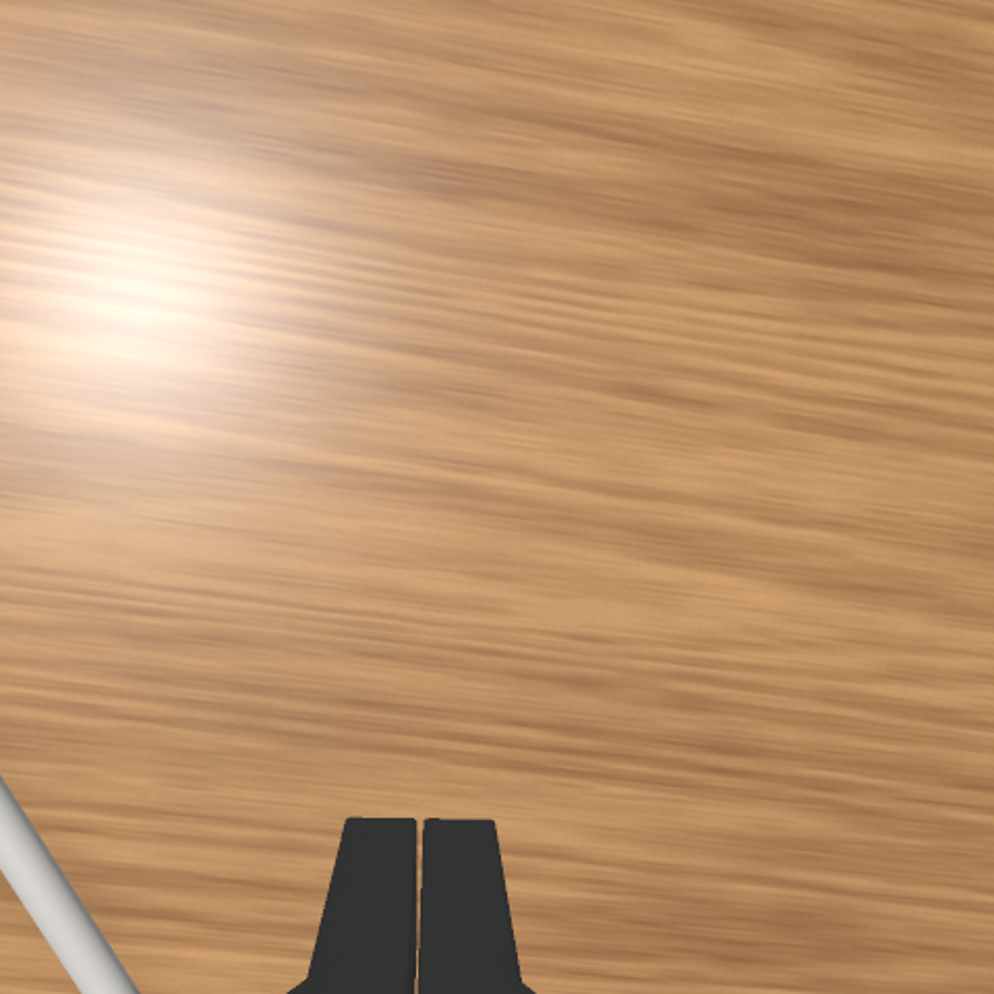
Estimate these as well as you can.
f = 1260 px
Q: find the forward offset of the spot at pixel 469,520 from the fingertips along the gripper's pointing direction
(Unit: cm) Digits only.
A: 7.2
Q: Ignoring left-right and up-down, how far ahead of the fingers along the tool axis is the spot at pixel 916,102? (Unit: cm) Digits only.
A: 9.8
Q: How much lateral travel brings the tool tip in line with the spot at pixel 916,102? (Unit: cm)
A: right by 7.7
